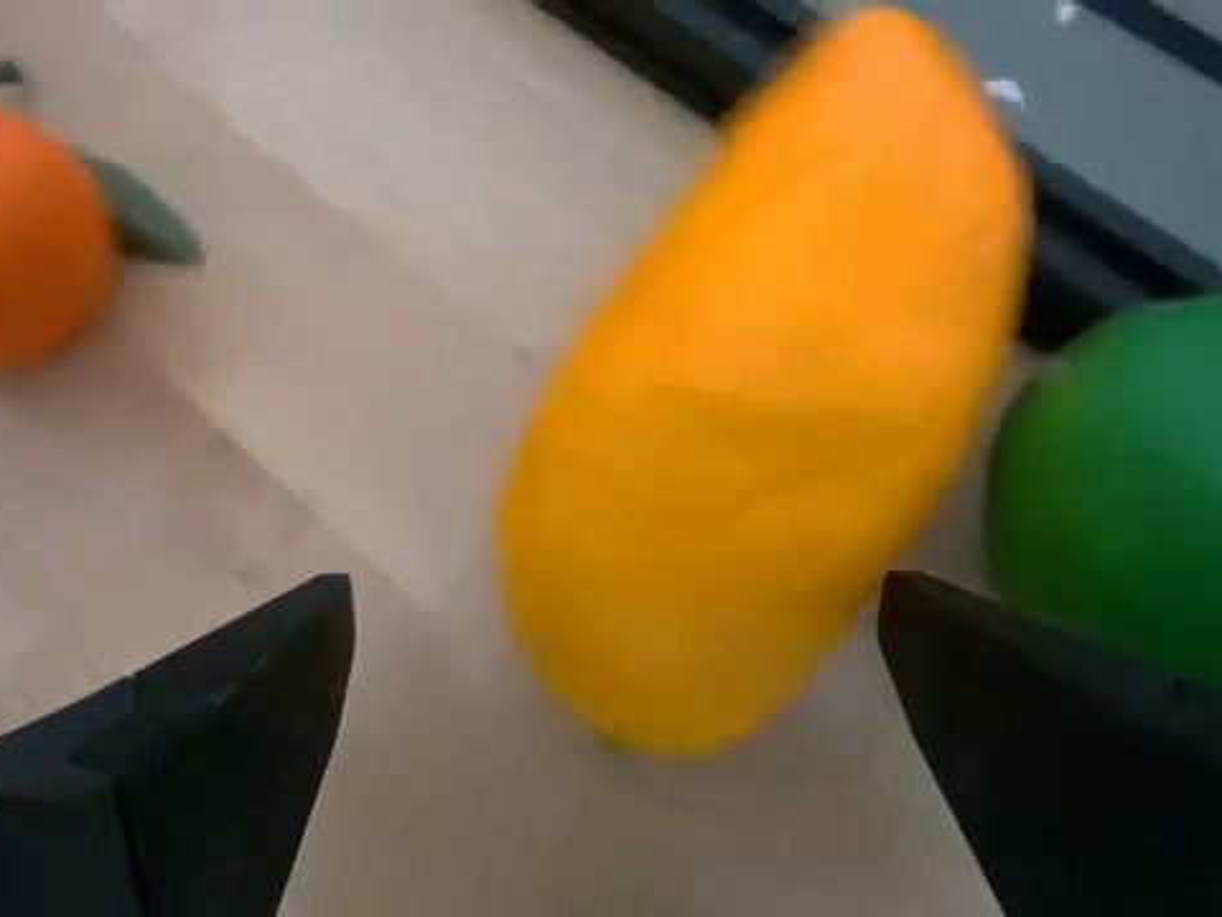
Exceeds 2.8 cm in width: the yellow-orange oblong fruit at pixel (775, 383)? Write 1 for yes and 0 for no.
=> 1
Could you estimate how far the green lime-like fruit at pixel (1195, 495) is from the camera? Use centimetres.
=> 9.5 cm
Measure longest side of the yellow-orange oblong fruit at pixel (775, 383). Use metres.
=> 0.103 m
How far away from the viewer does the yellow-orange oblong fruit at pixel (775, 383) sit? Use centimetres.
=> 10.0 cm
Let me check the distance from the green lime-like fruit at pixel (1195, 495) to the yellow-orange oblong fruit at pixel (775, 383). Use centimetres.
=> 5.0 cm
